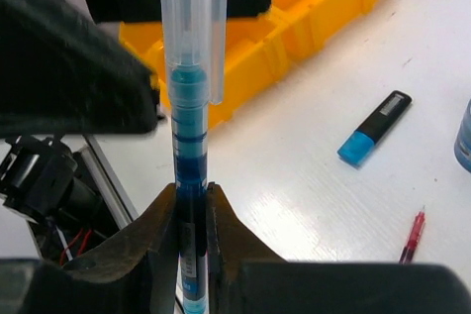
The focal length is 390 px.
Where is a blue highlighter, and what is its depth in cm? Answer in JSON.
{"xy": [373, 130], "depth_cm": 42.8}
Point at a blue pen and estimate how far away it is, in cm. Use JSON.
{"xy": [192, 107], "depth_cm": 9.7}
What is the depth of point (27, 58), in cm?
7.2
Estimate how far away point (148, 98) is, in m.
0.072
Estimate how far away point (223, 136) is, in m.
0.513
